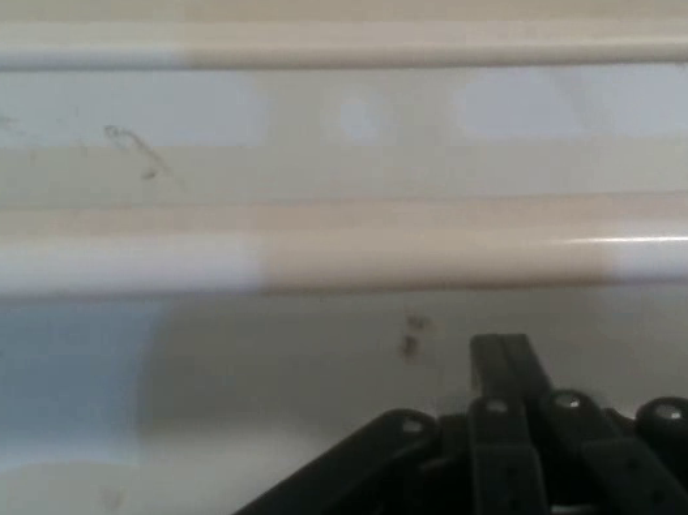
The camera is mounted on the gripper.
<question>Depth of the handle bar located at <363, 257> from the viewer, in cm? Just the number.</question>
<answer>14.9</answer>
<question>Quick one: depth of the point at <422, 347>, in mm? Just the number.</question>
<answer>271</answer>
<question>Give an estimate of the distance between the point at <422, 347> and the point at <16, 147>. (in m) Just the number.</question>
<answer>0.169</answer>
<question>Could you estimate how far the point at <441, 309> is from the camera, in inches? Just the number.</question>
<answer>10.9</answer>
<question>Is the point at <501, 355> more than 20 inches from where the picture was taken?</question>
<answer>no</answer>
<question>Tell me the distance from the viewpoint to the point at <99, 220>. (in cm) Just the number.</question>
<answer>15.2</answer>
